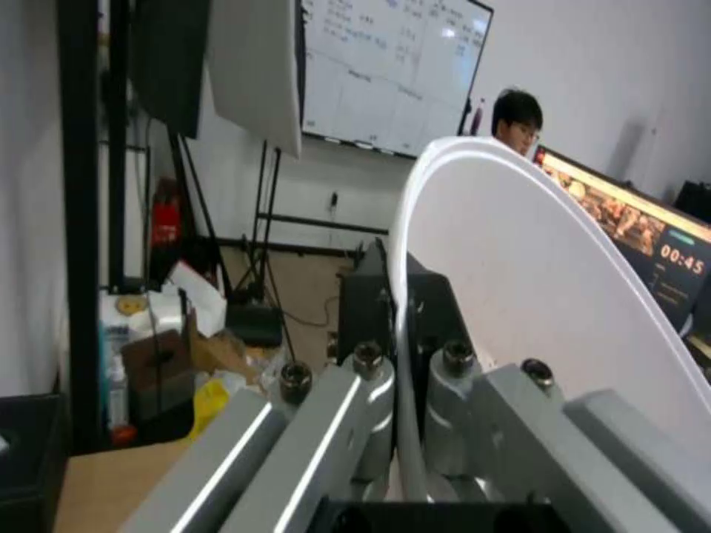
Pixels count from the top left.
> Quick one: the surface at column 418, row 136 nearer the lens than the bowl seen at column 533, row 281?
Nope.
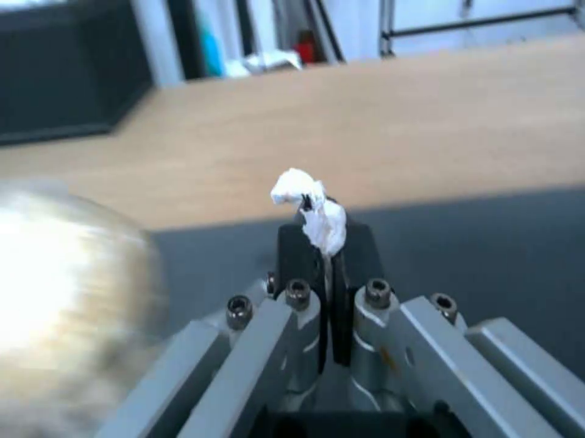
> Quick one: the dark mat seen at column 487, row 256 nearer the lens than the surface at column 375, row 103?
Yep.
